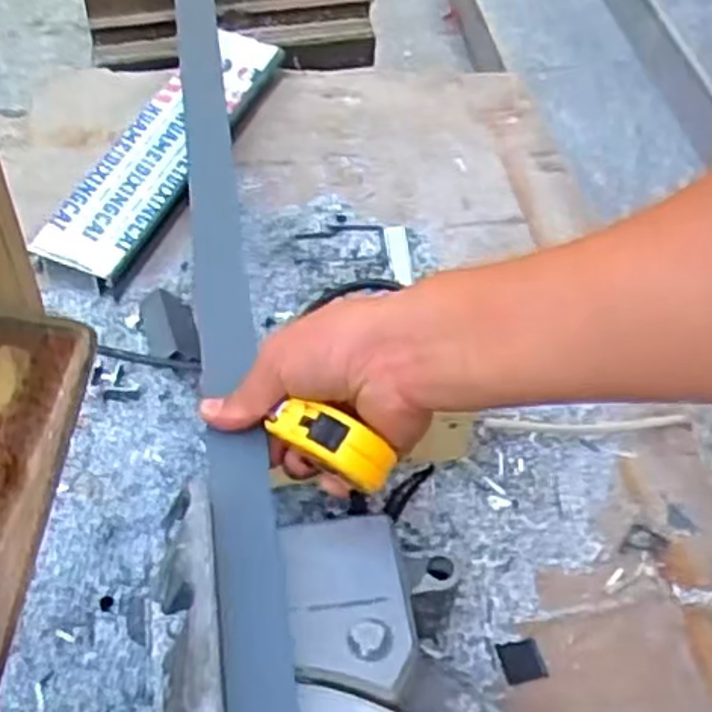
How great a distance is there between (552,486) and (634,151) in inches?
51.38

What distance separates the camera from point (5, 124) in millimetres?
889

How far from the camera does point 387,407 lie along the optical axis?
50.9cm

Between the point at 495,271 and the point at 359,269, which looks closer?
the point at 495,271

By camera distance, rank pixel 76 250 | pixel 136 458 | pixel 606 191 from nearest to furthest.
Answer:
pixel 136 458, pixel 76 250, pixel 606 191

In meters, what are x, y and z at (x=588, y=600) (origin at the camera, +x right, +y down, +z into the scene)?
(0.153, 0.161, 0.616)

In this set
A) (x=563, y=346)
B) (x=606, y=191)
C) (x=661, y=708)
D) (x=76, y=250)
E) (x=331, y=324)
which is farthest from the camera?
(x=606, y=191)

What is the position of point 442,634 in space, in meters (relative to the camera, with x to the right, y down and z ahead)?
(0.055, 0.177, 0.593)

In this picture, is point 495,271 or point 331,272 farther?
point 331,272

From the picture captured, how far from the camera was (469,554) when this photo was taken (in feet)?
2.078

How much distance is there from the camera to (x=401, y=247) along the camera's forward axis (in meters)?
0.805

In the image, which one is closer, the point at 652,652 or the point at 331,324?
the point at 331,324

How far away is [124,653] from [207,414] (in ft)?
0.502

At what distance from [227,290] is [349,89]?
12.94 inches

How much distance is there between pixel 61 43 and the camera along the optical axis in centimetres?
252.2

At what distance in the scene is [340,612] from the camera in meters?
0.521

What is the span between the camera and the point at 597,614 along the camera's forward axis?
61.0cm

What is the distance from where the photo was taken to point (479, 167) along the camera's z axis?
34.74 inches

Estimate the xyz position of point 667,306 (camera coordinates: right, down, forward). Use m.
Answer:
(0.132, -0.021, 0.400)

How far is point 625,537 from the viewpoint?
2.128 feet

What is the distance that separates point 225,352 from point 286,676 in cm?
29.3

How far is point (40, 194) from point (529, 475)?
0.482 m

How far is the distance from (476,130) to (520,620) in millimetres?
501
